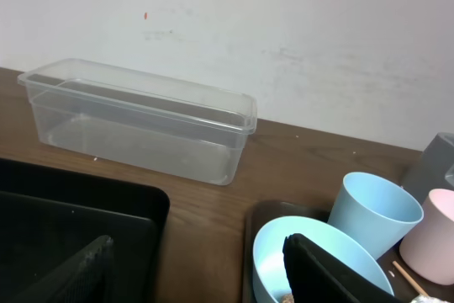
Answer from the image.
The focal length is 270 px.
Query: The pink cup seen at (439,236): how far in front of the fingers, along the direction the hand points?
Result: ~13.9cm.
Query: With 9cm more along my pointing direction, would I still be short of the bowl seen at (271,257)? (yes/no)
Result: Yes.
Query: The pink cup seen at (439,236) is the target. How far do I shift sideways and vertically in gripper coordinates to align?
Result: Right: 24.3cm; down: 12.6cm.
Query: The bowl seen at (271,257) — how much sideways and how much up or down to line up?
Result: Right: 7.3cm; down: 15.0cm.
